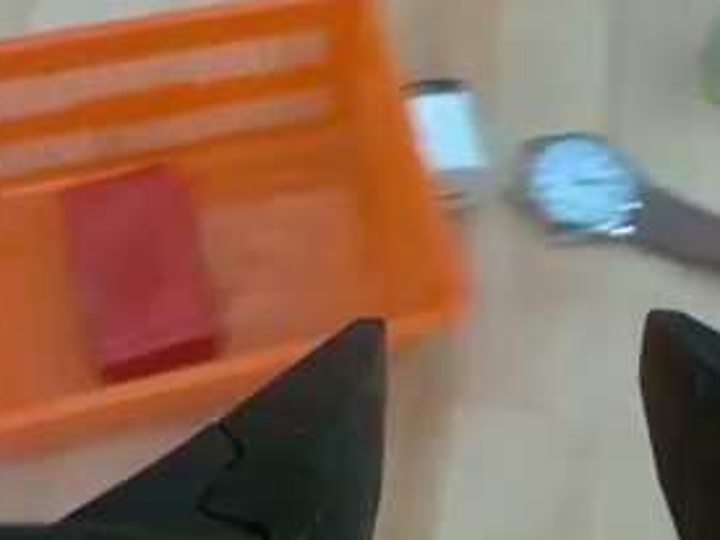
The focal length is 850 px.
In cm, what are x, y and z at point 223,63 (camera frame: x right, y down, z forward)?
(-4.2, -6.4, 26.3)

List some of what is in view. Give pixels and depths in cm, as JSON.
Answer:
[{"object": "red block", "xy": [139, 262], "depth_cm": 26.0}, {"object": "watch", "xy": [583, 186], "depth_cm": 28.1}]

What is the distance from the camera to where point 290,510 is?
0.063 metres

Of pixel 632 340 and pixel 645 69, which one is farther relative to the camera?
pixel 645 69

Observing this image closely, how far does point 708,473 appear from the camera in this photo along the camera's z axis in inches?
3.32

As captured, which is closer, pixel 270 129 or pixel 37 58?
pixel 37 58

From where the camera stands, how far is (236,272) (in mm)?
277

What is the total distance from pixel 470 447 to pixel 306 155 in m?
0.114

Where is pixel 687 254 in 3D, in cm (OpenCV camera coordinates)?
(10.9, -0.5, 27.2)

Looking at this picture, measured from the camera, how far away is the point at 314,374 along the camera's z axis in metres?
0.087

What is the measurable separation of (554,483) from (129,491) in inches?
7.95

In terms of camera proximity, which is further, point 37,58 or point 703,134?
point 703,134

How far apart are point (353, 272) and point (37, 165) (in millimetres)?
108

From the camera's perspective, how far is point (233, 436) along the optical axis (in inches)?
2.90

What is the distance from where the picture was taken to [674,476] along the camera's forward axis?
0.092 meters

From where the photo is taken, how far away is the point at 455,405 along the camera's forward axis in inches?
10.15

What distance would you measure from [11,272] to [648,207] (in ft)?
0.684

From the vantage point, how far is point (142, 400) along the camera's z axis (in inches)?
8.23
